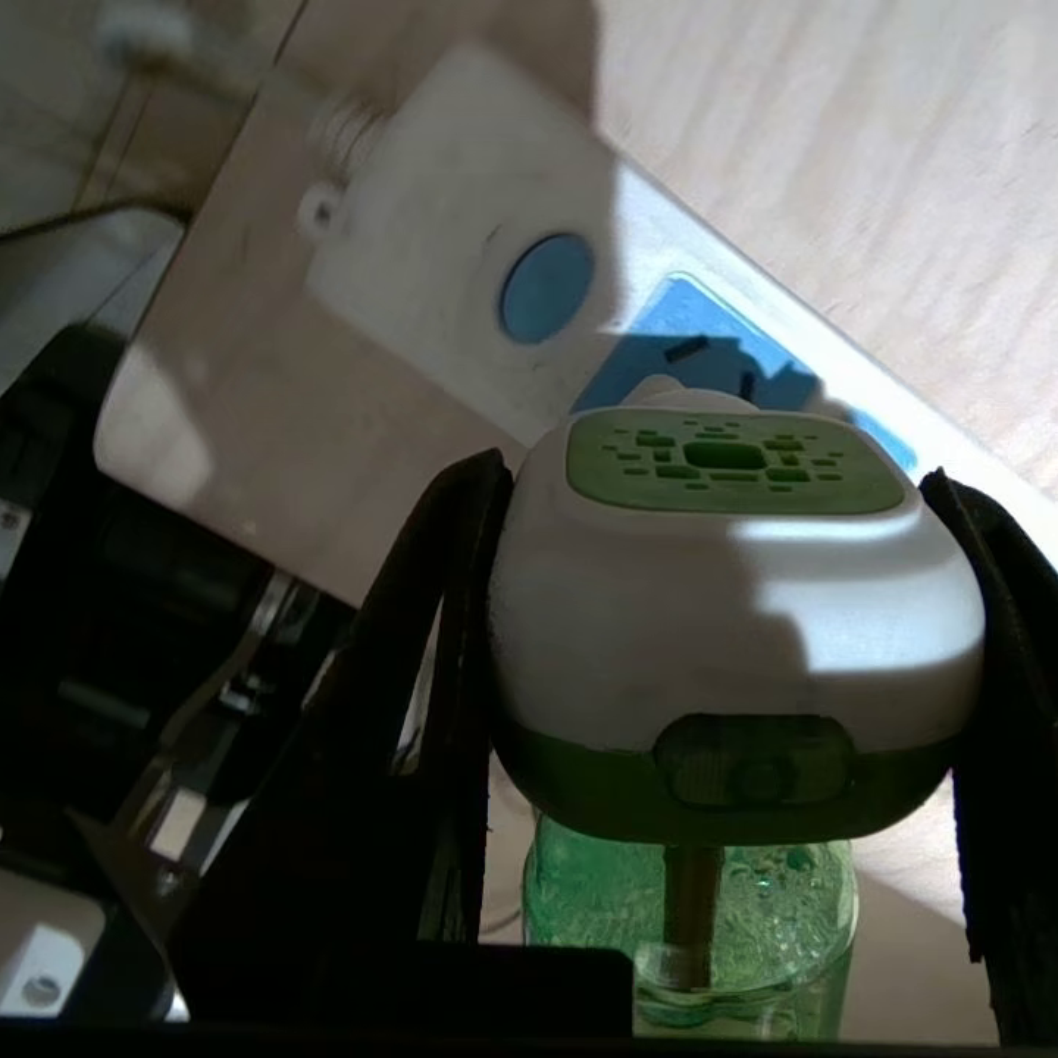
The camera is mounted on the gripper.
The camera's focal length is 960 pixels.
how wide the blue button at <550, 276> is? 0.016 m
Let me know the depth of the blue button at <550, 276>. 0.197 m
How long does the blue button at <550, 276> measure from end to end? 0.025 m
